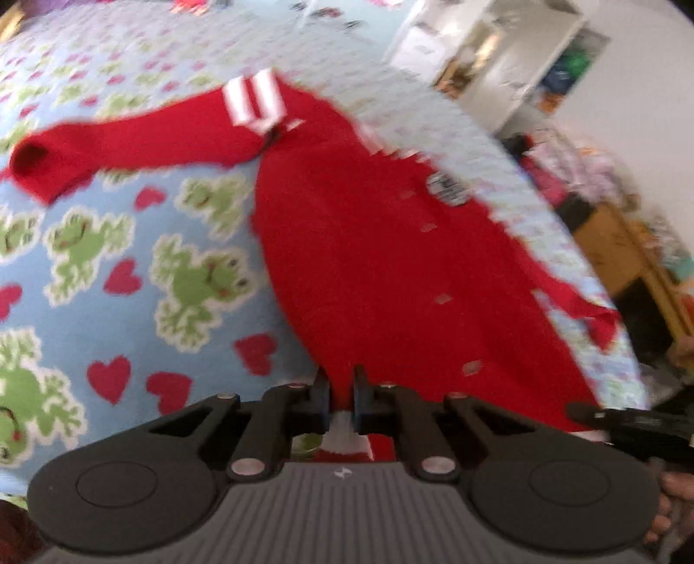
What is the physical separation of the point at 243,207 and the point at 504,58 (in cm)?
336.8

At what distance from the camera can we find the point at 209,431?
70mm

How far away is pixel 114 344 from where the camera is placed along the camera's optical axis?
6.04 inches

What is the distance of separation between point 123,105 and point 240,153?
205 millimetres

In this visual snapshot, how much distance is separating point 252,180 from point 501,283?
0.291 meters

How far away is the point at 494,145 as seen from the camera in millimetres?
1139

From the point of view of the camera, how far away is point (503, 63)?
2234 mm

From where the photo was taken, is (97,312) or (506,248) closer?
(97,312)

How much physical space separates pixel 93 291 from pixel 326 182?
0.789 ft

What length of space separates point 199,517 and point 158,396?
0.134 m

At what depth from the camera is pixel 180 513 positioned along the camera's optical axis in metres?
0.041

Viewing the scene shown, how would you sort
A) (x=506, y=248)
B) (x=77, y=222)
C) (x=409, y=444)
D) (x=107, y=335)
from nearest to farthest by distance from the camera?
(x=409, y=444) → (x=107, y=335) → (x=77, y=222) → (x=506, y=248)

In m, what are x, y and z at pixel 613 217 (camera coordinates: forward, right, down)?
(1.140, 1.331, -0.377)

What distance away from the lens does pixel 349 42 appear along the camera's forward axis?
1808 mm

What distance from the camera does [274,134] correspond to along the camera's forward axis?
31.3 centimetres

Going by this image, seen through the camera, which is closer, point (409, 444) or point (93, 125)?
point (409, 444)

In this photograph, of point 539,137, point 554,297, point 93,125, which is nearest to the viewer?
point 93,125

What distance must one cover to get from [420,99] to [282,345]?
1158 millimetres

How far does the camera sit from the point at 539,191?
1.449 meters

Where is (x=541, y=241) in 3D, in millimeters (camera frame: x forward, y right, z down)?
(657, 474, -124)

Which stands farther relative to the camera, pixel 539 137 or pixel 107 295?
pixel 539 137

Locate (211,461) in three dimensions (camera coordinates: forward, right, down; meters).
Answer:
(0.065, -0.031, 0.040)

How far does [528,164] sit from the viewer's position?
160.0 centimetres
